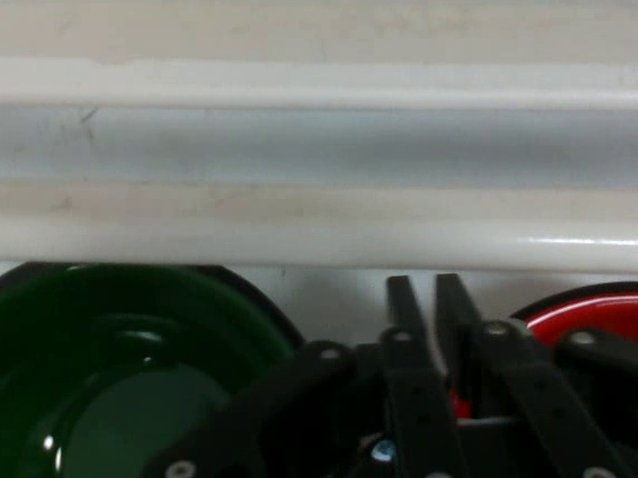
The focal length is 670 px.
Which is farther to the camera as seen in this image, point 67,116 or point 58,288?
point 67,116

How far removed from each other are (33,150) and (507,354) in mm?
264

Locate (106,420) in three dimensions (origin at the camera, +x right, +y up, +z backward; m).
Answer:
(-0.084, -0.072, -0.270)

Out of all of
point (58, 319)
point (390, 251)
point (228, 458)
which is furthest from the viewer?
point (58, 319)

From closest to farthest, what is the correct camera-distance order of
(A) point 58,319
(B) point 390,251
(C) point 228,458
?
(C) point 228,458 → (B) point 390,251 → (A) point 58,319

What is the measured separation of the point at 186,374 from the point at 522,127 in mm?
188

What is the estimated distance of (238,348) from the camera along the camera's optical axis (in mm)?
241

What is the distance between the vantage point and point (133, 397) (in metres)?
0.270

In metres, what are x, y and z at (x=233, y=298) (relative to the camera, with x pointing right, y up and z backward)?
(-0.029, -0.020, -0.227)

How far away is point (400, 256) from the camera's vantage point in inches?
6.72

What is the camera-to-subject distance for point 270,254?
17.4 cm

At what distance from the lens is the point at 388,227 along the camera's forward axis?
0.552ft

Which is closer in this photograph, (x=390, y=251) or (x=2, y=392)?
(x=390, y=251)

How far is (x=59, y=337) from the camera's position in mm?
247

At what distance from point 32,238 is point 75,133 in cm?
15.8

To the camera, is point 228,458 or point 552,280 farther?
point 552,280

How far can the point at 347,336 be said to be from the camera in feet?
0.993

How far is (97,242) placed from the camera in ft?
0.579

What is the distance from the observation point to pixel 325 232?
0.170 meters

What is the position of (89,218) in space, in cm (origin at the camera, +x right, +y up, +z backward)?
(-5.9, 0.5, -17.5)

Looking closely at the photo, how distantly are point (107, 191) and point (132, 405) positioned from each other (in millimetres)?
121

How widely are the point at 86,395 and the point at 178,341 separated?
45 millimetres

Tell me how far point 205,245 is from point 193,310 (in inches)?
2.83
